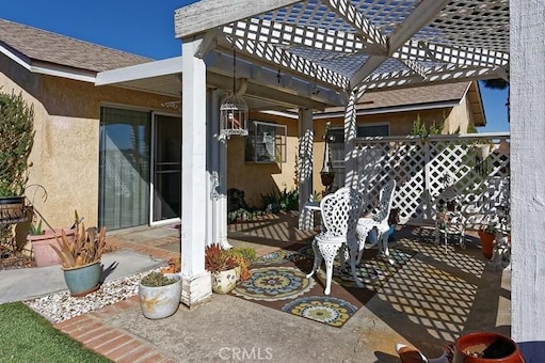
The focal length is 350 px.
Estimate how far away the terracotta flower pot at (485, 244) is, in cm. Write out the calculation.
Edge pixels: (484, 229), (489, 260)
Real size ≈ 44.2 cm
Size in pixels = √((489 - 484)² + (260 - 229)²) = 31 px
Depth = focal length × real size / size in pixels = 350 × 44.2 / 31 = 499.0 cm
